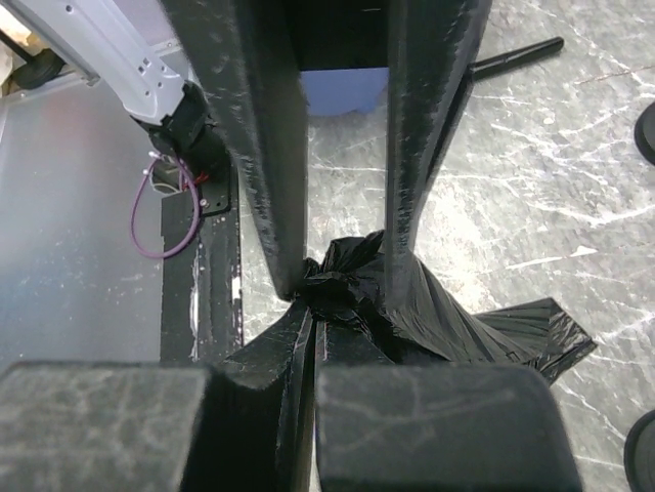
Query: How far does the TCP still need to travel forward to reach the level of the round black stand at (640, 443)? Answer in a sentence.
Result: The forward offset of the round black stand at (640, 443) from the gripper's fingertips along the gripper's pointing direction is 1.6 centimeters.
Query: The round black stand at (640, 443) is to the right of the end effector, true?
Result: yes
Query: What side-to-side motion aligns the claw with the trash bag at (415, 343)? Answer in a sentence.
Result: The left/right gap between the gripper fingers and the trash bag measures 3.5 centimeters right.
